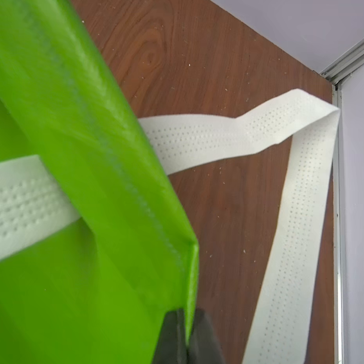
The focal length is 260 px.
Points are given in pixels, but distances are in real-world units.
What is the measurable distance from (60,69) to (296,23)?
0.615 meters

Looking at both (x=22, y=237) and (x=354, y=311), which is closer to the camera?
(x=22, y=237)

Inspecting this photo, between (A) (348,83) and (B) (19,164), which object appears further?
(A) (348,83)

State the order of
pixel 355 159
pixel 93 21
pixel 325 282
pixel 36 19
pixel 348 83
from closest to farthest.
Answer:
pixel 36 19 → pixel 93 21 → pixel 325 282 → pixel 355 159 → pixel 348 83

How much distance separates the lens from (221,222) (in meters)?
0.369

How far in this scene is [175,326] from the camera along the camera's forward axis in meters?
0.081

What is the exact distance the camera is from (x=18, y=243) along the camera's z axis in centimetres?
7.4

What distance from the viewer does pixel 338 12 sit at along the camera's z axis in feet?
1.697

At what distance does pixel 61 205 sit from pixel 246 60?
507 millimetres

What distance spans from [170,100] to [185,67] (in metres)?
0.073

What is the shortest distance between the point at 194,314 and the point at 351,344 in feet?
1.420

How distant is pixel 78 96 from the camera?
2.78 inches

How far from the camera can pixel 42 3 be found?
0.062 m

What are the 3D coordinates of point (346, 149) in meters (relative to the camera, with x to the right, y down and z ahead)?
(0.304, -0.056, 0.500)

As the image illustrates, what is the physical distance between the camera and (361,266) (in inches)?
16.20

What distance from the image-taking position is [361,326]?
0.386 meters

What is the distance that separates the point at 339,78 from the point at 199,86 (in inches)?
13.89

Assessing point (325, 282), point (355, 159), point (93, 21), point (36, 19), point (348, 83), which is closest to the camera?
point (36, 19)

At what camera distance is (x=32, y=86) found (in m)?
0.071

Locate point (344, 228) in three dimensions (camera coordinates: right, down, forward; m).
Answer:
(0.271, 0.073, 0.454)

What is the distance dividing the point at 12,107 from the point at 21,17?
24 millimetres

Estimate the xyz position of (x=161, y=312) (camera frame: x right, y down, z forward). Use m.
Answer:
(-0.007, 0.043, 0.093)

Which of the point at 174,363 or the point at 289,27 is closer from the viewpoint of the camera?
the point at 174,363
